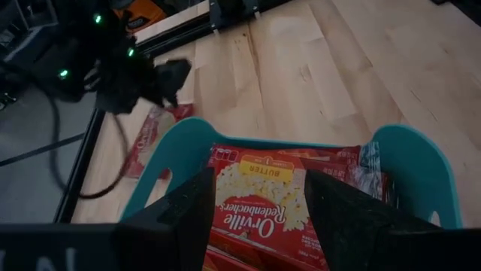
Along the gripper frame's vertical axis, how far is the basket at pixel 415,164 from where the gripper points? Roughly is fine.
3 cm down.
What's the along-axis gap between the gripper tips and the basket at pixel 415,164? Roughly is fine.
About 8 cm.
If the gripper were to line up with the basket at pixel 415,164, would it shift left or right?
Right.
